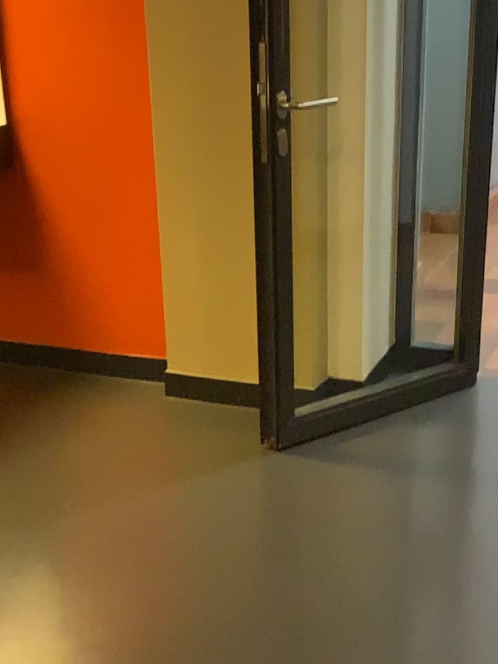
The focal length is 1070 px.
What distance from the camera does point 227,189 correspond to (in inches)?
135

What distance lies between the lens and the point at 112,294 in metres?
3.90

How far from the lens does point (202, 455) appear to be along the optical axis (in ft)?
10.8

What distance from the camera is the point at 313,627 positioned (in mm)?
2383

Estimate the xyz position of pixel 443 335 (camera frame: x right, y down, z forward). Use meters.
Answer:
(0.81, 0.01, 4.43)

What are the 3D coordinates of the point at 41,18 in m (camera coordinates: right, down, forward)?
(-0.70, -1.06, 3.67)

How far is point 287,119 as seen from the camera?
121 inches

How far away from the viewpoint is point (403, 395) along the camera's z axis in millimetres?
3632

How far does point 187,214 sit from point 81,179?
457mm

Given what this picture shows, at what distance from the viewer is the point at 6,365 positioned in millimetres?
4069

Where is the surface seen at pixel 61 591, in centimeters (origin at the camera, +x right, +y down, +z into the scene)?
(-45, 63, 255)

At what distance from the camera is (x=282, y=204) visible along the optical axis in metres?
3.10

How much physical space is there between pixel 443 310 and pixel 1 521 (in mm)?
2411

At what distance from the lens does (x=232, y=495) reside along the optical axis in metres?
3.02
